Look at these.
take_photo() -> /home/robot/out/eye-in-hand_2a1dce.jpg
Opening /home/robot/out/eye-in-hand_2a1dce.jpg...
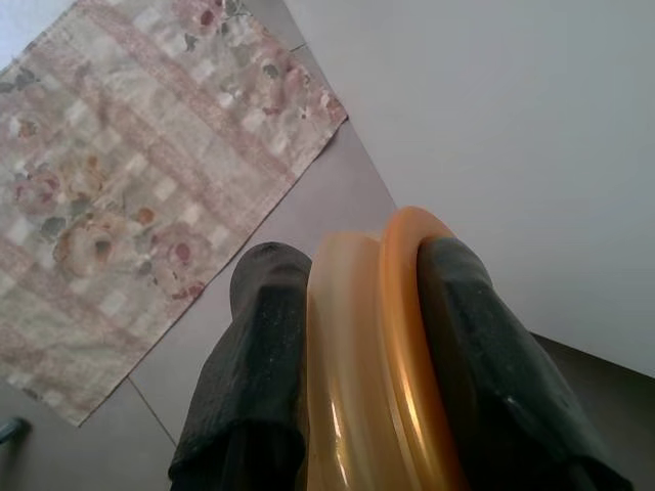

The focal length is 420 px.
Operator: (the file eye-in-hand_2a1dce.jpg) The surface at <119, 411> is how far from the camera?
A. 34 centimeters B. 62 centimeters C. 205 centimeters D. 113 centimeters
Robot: B.
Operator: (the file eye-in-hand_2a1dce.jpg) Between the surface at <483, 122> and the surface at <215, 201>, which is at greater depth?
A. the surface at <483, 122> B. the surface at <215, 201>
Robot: B.
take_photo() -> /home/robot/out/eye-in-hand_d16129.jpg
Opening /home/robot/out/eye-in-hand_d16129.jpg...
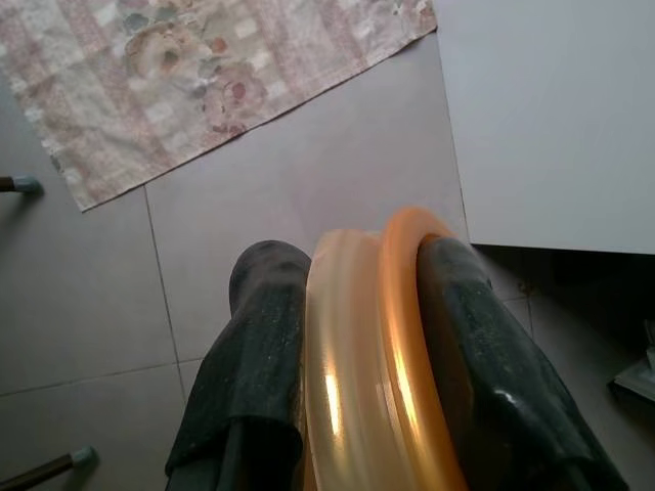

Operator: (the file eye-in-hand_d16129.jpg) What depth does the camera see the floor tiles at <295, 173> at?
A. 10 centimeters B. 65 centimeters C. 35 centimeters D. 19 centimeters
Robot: B.
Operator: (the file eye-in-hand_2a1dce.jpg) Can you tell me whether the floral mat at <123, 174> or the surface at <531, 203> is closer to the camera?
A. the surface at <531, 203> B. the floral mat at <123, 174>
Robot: A.
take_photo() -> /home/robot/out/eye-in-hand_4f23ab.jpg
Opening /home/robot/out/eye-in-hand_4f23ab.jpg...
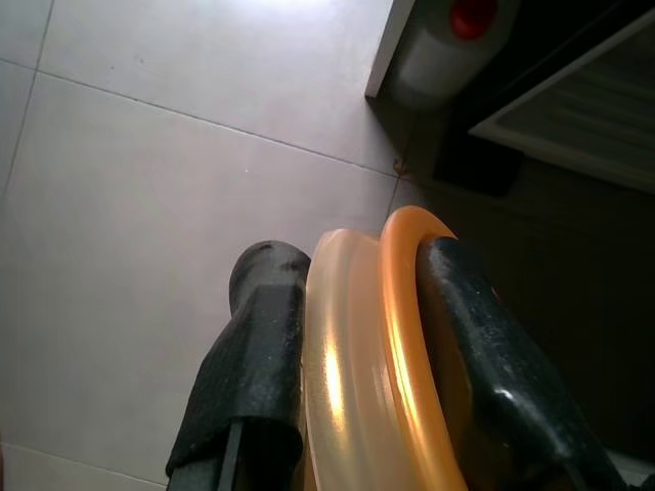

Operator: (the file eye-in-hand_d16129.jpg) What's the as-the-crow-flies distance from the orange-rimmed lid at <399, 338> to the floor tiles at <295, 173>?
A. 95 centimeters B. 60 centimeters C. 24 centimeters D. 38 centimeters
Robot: B.
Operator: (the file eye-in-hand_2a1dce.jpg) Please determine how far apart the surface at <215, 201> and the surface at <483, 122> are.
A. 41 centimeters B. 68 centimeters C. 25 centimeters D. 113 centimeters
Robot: A.
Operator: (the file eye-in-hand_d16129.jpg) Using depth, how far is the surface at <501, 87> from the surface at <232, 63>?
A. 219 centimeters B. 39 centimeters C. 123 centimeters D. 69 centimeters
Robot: B.
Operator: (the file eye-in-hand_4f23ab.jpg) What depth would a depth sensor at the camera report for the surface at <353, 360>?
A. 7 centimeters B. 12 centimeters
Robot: A.
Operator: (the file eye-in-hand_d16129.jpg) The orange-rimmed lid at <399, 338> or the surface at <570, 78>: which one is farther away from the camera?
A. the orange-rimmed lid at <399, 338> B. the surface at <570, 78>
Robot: B.
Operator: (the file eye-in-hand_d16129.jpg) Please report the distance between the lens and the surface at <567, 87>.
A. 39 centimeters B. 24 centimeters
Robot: A.
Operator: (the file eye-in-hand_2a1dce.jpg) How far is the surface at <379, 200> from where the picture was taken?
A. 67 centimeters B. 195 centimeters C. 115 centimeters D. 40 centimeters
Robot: A.
